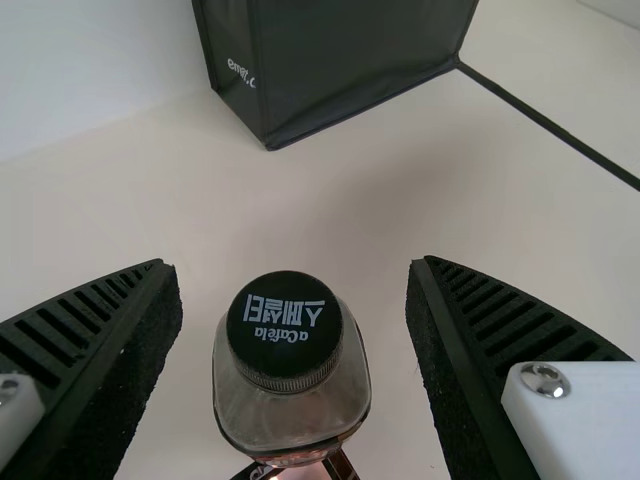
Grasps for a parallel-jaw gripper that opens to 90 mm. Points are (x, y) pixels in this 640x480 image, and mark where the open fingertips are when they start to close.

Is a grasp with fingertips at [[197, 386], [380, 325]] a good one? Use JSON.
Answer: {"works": true}

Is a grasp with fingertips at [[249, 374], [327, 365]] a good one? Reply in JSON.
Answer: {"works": false, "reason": "too_narrow"}

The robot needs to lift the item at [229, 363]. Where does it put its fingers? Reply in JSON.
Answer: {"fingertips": [[192, 381], [380, 358]]}

